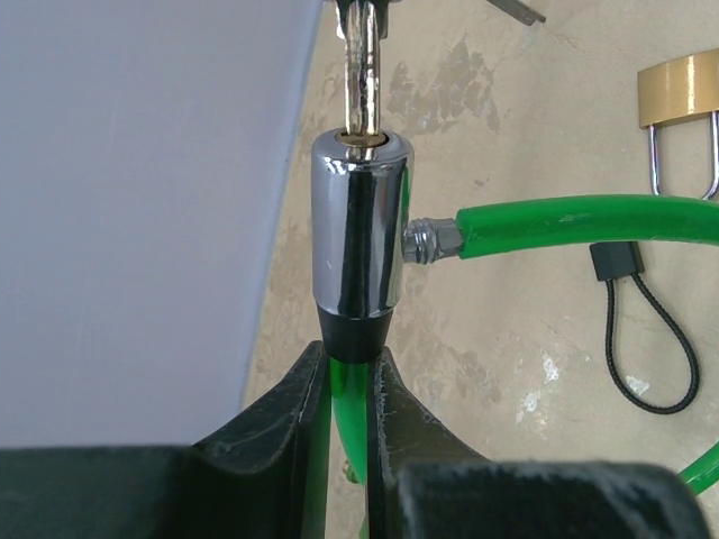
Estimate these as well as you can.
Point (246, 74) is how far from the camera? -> Point (246, 74) sits about 68.1 cm away.
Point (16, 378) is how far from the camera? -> Point (16, 378) sits about 59.1 cm away.
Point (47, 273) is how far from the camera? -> Point (47, 273) sits about 58.4 cm away.
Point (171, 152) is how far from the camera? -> Point (171, 152) sits about 64.2 cm away.
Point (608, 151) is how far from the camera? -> Point (608, 151) sits about 39.4 cm away.
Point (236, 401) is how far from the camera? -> Point (236, 401) sits about 81.4 cm away.
